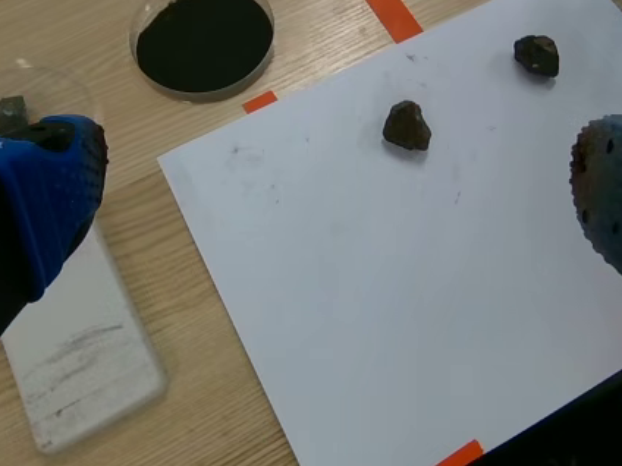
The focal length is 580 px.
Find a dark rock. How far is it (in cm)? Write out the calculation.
Location: (408, 131)
Edge pixels: (402, 147), (416, 104)
Size in the image = sqrt((416 - 402)^2 + (147 - 104)^2) = 45 px
True size: about 2.5 cm
Depth = focal length * true size / size in the image = 580 * 2.5 / 45 = 32.2 cm
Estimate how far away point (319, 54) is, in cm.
35.4
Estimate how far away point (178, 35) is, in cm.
35.8
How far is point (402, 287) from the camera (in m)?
0.296
